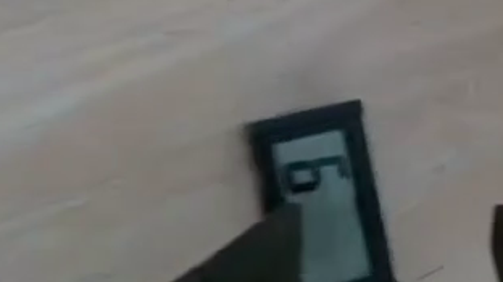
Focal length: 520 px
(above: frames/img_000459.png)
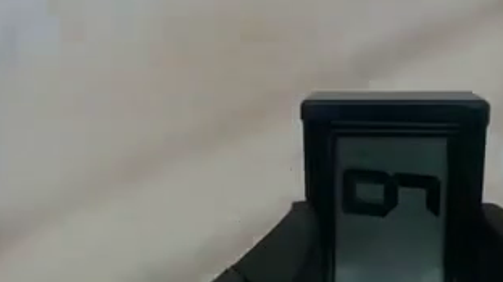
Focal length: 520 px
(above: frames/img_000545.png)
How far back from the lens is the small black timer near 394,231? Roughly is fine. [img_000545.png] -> Looks like 0.10 m.
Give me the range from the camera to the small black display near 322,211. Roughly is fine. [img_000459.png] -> Depth: 0.15 m.
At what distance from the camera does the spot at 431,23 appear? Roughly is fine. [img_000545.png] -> Looks like 0.22 m.
